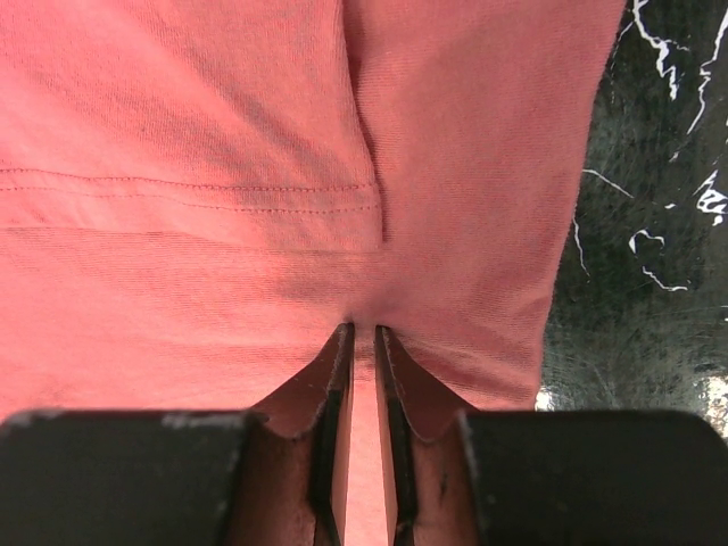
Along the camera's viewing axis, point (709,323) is 126 mm out.
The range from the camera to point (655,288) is 124 mm.
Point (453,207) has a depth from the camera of 125 mm.
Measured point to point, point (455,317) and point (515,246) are 30 mm apart.
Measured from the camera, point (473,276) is 134 mm away.
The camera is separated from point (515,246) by 126 mm.
